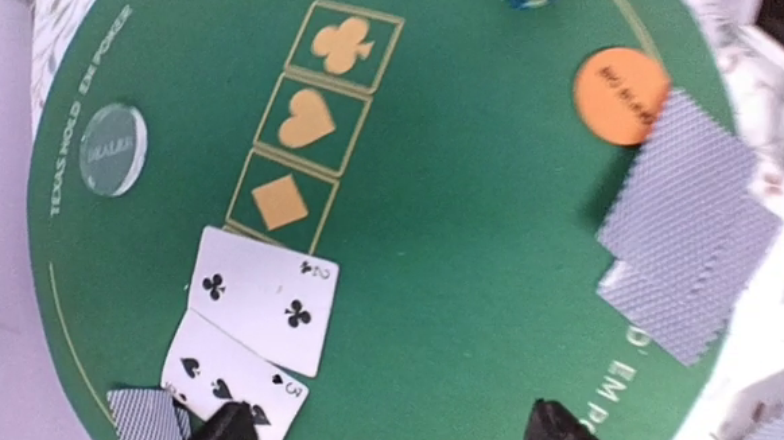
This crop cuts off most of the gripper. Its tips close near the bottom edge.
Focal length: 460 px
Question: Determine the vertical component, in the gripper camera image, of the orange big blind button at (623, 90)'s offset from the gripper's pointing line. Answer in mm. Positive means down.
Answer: -47

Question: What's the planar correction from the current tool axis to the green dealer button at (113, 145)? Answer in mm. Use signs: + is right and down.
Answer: (-180, -3)

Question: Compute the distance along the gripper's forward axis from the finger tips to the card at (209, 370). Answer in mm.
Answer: 106

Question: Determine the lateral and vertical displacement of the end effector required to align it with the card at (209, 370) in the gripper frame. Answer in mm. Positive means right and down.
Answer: (-103, 105)

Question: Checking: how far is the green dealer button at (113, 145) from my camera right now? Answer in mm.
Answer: 261

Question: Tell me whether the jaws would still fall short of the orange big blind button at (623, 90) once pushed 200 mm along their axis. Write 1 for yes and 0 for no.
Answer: 0

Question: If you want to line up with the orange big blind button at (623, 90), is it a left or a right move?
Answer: right

